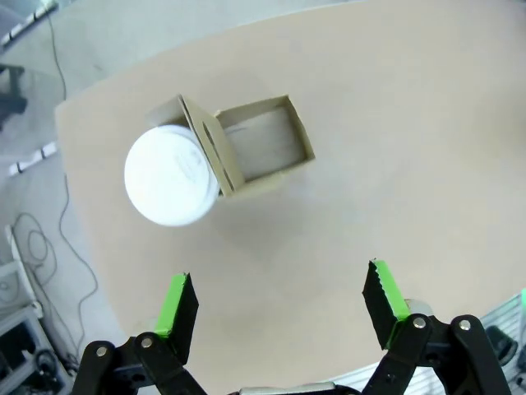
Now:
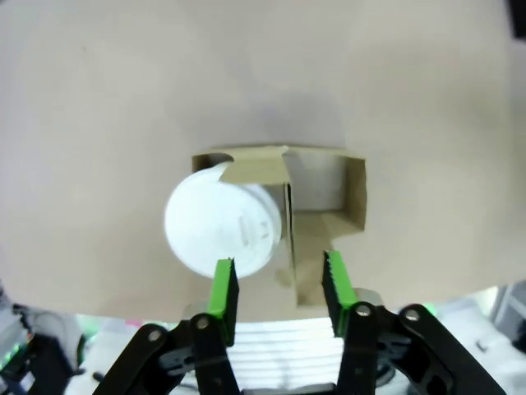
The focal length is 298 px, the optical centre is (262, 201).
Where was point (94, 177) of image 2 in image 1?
[293, 257]
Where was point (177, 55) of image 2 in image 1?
[356, 131]
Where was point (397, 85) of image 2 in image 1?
[500, 123]
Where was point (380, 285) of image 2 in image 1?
[513, 273]
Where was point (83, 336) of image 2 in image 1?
out of view
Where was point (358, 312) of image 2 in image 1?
on the gripper
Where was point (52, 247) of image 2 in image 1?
[241, 337]
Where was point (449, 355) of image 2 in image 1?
on the gripper
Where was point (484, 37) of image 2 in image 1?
out of view
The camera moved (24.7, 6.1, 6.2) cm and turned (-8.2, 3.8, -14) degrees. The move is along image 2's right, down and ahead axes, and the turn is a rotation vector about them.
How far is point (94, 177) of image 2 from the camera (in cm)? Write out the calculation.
Same point in image 1: (293, 257)
Lens distortion: too large to triangulate
Depth ≈ 38.5 cm
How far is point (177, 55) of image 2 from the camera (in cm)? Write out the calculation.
Same point in image 1: (356, 131)
Lens distortion: too large to triangulate
Depth ≈ 34.3 cm
